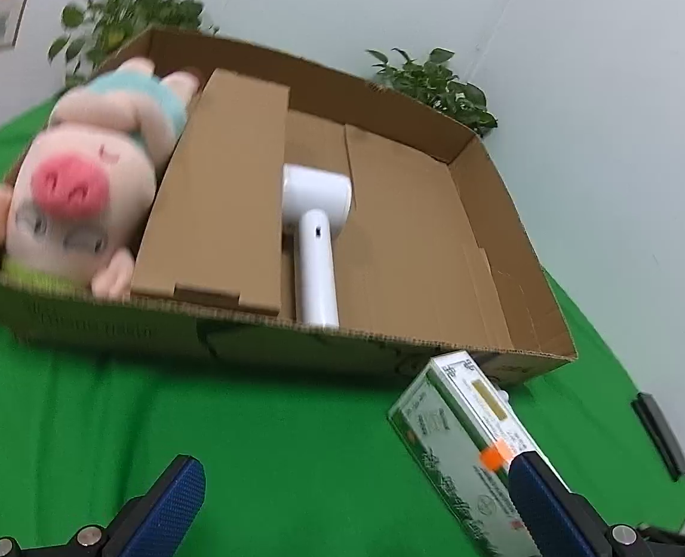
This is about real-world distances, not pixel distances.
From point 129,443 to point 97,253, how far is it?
0.363 ft

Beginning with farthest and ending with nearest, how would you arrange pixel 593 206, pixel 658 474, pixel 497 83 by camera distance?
pixel 497 83, pixel 593 206, pixel 658 474

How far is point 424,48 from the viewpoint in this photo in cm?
124.0

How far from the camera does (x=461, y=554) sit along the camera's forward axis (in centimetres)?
18.5

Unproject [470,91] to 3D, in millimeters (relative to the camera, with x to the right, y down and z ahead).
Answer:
(450, -705, 1167)

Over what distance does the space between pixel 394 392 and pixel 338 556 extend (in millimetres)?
136

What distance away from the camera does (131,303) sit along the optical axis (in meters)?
0.156

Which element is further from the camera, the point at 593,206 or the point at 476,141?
the point at 593,206

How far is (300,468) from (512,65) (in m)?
1.399

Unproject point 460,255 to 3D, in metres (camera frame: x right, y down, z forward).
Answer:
(0.145, -0.031, 0.437)

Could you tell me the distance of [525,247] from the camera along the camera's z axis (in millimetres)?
404

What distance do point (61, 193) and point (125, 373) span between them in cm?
11.7

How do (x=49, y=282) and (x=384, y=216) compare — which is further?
(x=384, y=216)

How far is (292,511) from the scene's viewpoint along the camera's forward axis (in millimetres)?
178

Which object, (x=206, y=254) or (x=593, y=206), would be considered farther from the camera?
(x=593, y=206)

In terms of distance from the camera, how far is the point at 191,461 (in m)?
0.091

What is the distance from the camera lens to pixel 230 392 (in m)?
0.221

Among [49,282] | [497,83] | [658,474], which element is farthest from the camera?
[497,83]

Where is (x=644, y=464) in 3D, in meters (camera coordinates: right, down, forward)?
(0.458, 0.254, 0.359)

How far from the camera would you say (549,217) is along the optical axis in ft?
2.866

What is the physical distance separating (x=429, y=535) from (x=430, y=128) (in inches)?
20.40

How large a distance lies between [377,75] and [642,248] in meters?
1.127

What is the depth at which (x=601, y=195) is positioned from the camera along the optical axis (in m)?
0.724
